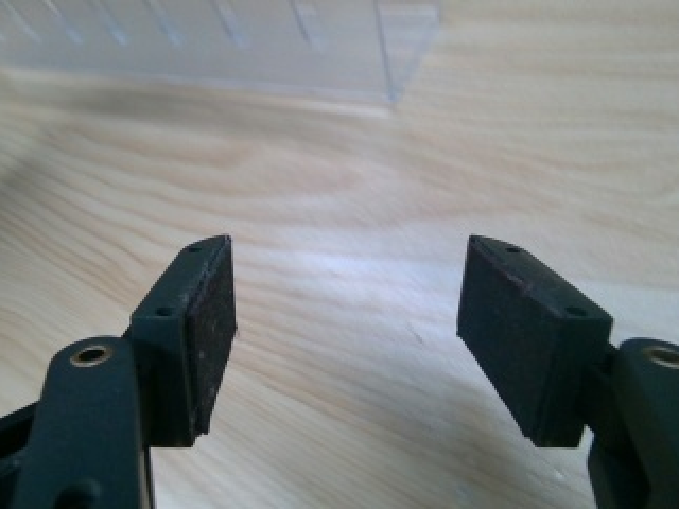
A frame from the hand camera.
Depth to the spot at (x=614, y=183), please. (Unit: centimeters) 15.3 cm
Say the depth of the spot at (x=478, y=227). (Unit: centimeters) 15.6 cm
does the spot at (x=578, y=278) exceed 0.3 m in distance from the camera No
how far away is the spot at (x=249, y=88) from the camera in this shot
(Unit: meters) 0.225 m
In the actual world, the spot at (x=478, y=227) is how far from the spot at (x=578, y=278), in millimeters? 33 mm
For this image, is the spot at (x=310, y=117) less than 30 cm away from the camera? Yes
